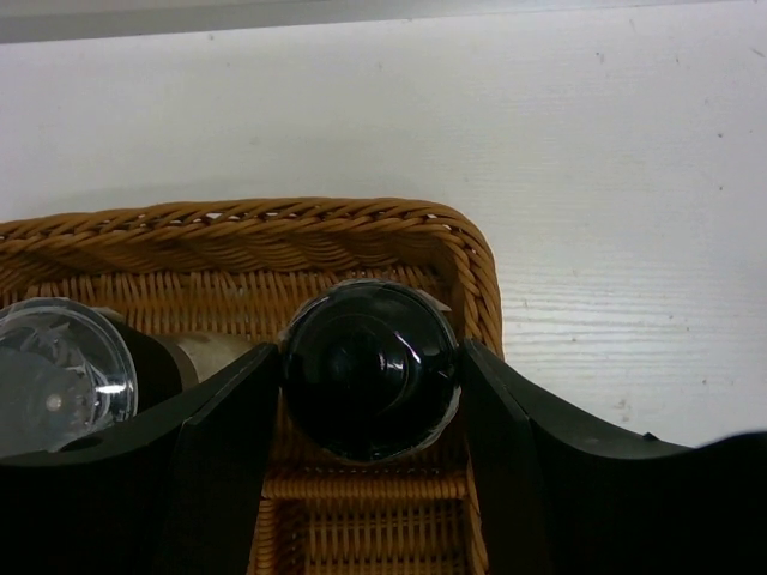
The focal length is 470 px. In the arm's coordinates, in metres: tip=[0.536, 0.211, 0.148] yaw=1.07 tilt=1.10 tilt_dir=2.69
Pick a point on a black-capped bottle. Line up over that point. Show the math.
Black-capped bottle: pixel (370, 361)
Where the gripper would land: (369, 352)
Offset right in the picture ≈ 0.004 m
Offset up in the picture ≈ -0.005 m
Picture right, in the arm's axes = (cos(yaw), sin(yaw)) = (cos(1.07), sin(1.07)) = (0.480, 0.877)
Picture up, in the arm's axes = (-sin(yaw), cos(yaw)) = (-0.877, 0.480)
Move = offset right * picture right + offset up * picture up = 0.004 * (0.480, 0.877) + (-0.005) * (-0.877, 0.480) = (0.006, 0.001) m
Goal = tip + move = (0.536, 0.211) + (0.006, 0.001) = (0.542, 0.212) m
Length of the move = sqrt(0.006^2 + 0.001^2) = 0.006 m
Lined up to begin with (within 0.02 m)? 0.006 < 0.02, so yes
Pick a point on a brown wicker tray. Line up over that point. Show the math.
Brown wicker tray: pixel (299, 222)
Where the gripper would land: (369, 352)
Offset right in the picture ≈ -0.041 m
Offset up in the picture ≈ 0.067 m
Picture right, in the arm's axes = (cos(yaw), sin(yaw)) = (cos(1.07), sin(1.07)) = (0.480, 0.877)
Picture up, in the arm's axes = (-sin(yaw), cos(yaw)) = (-0.877, 0.480)
Move = offset right * picture right + offset up * picture up = -0.041 * (0.480, 0.877) + 0.067 * (-0.877, 0.480) = (-0.078, -0.004) m
Goal = tip + move = (0.536, 0.211) + (-0.078, -0.004) = (0.458, 0.207) m
Length of the move = sqrt((-0.078)^2 + (-0.004)^2) = 0.078 m
Lined up to begin with (within 0.02 m)? 0.078 >= 0.02, so no
